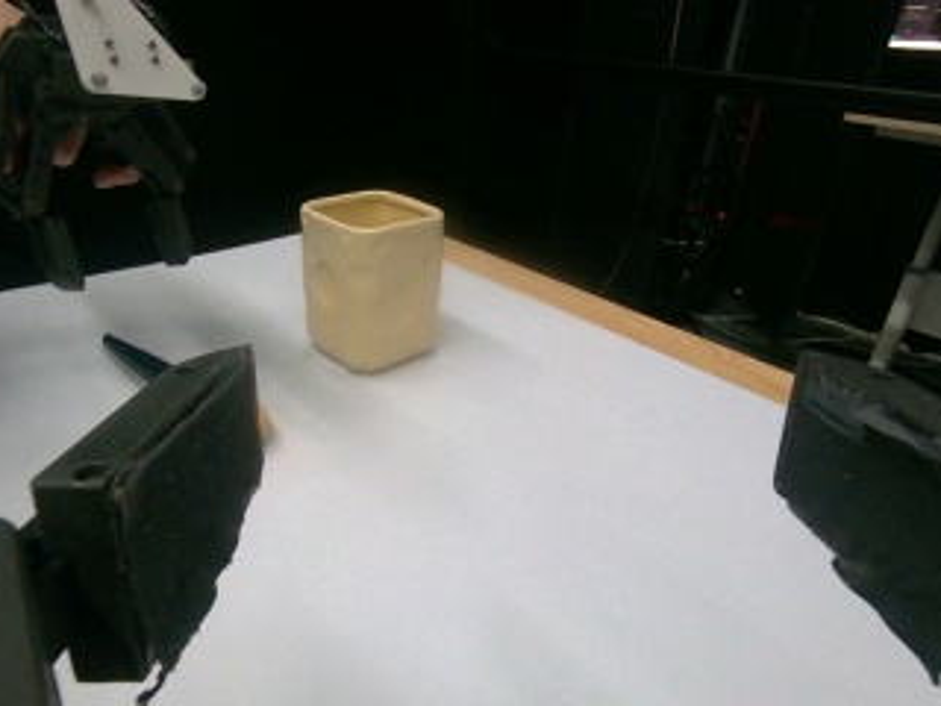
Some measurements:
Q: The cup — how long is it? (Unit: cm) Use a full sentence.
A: The overall length of the cup works out to 13.8 cm.
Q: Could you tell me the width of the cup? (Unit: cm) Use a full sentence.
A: A grasp on the cup requires a jaw opening of about 9.6 cm.
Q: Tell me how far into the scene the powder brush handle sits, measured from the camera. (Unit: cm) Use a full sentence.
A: The powder brush handle has a depth from the camera of 43.9 cm.
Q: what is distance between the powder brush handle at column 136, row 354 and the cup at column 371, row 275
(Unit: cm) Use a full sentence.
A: The direct distance between the powder brush handle and the cup works out to 17.5 cm.
